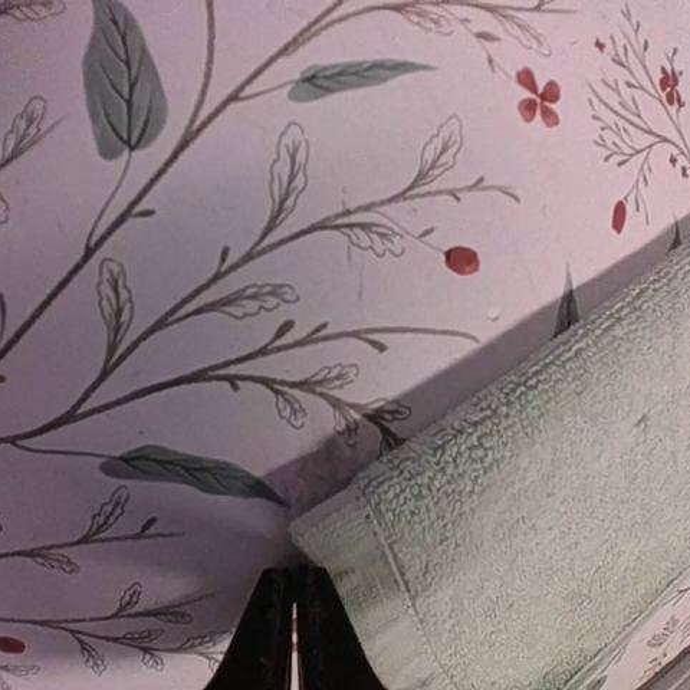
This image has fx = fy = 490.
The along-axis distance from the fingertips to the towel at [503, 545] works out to 1.0 centimeters.
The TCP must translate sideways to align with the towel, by 5.0 centimeters right.
